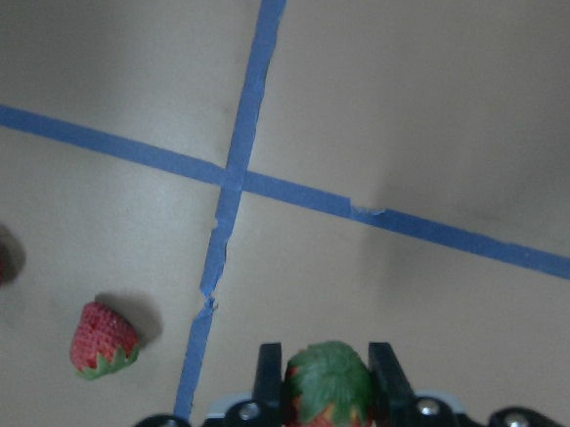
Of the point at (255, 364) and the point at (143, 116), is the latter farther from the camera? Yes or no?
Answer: no
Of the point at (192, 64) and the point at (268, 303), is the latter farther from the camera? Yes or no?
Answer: yes
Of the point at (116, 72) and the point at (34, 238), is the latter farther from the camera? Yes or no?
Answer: yes
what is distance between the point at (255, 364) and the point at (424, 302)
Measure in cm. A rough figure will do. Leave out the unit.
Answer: 9
